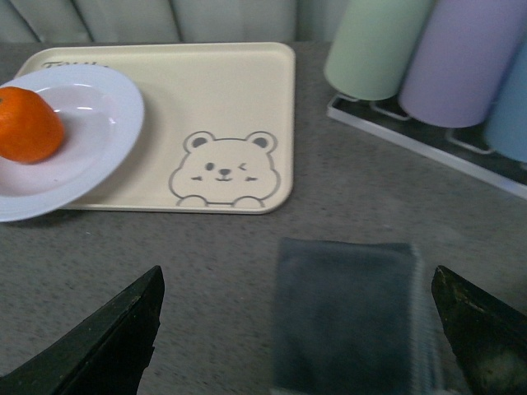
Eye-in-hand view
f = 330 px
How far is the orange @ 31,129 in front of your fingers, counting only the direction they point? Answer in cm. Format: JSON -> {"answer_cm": 24.8}
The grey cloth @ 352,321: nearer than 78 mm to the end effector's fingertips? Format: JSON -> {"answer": false}
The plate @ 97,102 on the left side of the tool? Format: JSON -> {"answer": true}
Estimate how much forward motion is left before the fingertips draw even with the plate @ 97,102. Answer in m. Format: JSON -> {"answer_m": 0.346}
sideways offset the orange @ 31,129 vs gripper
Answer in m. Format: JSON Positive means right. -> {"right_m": -0.246}
